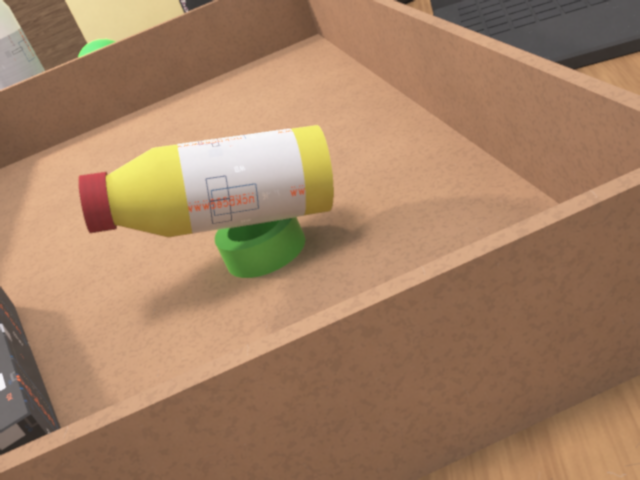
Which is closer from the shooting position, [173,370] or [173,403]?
[173,403]

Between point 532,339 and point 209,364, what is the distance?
103 millimetres

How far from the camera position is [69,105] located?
72.6cm

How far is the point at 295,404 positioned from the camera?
0.689 ft

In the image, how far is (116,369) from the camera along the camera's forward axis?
34.9cm

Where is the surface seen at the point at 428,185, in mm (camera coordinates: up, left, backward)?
(31, -62, -398)

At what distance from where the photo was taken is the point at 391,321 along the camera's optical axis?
20.5 cm

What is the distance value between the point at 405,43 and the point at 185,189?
0.209 meters

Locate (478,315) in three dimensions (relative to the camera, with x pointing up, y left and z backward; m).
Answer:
(-0.023, -0.049, -0.213)

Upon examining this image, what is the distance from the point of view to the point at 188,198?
340 millimetres

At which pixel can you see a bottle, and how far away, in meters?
(213, 184), 0.341 meters

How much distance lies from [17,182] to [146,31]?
0.656 feet

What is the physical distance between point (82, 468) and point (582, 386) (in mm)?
164

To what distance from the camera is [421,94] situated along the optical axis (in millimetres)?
483

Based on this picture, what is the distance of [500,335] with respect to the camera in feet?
0.717

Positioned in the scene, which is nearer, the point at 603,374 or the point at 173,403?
the point at 173,403

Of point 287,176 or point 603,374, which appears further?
point 287,176

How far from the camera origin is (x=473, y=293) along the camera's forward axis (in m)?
0.209
